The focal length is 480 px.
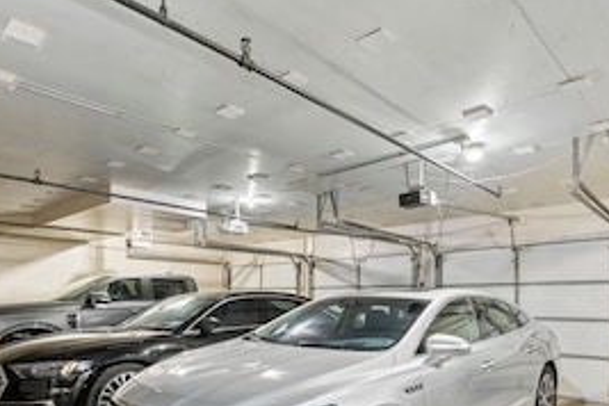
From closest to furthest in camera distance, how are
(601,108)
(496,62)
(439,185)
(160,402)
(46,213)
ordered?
(160,402), (496,62), (601,108), (439,185), (46,213)

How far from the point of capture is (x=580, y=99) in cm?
426

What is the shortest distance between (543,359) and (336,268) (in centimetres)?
677

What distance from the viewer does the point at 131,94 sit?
13.6ft

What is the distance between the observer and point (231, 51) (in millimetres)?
3378

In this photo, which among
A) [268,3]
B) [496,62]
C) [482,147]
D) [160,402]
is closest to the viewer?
[160,402]

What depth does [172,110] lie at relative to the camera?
4.45 meters

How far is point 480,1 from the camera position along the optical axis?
3000 millimetres

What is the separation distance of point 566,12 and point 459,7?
65 cm

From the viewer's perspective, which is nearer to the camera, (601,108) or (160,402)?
(160,402)

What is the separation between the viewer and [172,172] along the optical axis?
6.25 metres

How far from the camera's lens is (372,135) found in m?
4.99

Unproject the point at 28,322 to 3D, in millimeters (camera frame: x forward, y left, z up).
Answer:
(7294, 4365, -2005)

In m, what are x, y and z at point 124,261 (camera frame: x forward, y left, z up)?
(10.77, 4.07, -1.51)

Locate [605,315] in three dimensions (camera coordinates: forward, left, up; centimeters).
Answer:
(695, -458, -181)

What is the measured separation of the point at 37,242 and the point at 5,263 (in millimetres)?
720

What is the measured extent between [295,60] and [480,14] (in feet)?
3.92

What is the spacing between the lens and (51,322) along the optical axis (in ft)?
24.4

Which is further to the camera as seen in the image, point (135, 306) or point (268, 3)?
point (135, 306)

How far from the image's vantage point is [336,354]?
2795 mm

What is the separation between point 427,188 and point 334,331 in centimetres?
341

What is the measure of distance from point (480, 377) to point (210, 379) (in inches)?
75.1

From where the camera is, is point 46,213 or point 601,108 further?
point 46,213
